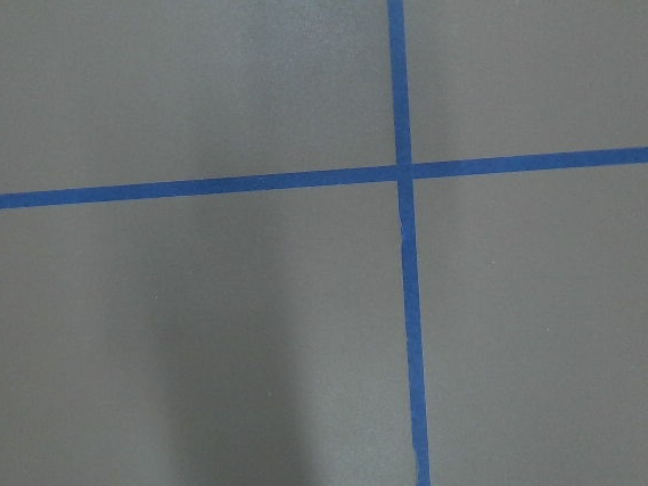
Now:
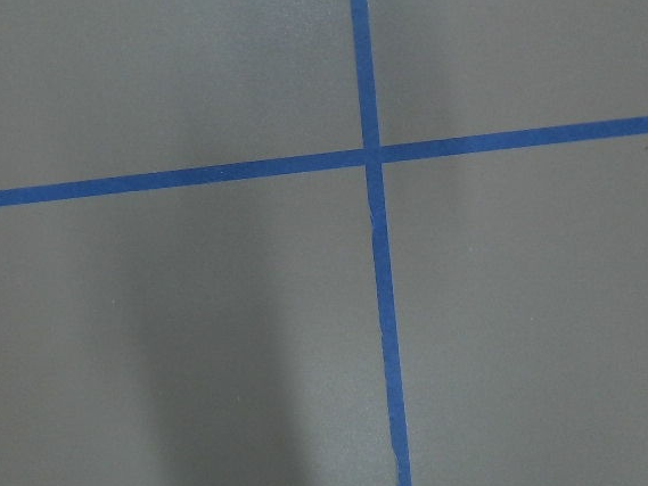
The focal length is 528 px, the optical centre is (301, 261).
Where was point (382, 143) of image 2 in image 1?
[413, 161]
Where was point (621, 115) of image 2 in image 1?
[636, 144]
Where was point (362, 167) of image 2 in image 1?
[395, 182]
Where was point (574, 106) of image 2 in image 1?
[593, 134]
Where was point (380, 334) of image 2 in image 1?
[406, 338]
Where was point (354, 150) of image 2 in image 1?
[388, 166]
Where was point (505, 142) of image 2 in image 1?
[527, 164]
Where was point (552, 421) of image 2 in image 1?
[565, 428]
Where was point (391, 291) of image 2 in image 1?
[417, 299]
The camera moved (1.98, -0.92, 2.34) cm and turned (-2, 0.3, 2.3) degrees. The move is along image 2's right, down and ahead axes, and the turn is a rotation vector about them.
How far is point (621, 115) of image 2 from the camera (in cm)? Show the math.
Match in image 1: (636, 144)
Lens distortion: small
Without the rotation = (636, 144) rotated by (2, -0.3, -2.3) degrees = (630, 112)
Shift in x = 630 - 621 = 9 px, too small to triangulate
Depth by eye ~ 31.5 cm
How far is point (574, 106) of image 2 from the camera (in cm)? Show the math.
Match in image 1: (593, 134)
Lens distortion: small
Without the rotation = (593, 134) rotated by (2, -0.3, -2.3) degrees = (586, 103)
Shift in x = 586 - 574 = 12 px
Pixels from centre = 586 - 301 = 285 px
Depth = (focal length * move right - pixels from centre * move ahead) / shift = (528 * 1.98 - 285 * 2.34) / 12 = (1045.44 - 666.9) / 12 = 378.54 / 12 = 31.5 cm
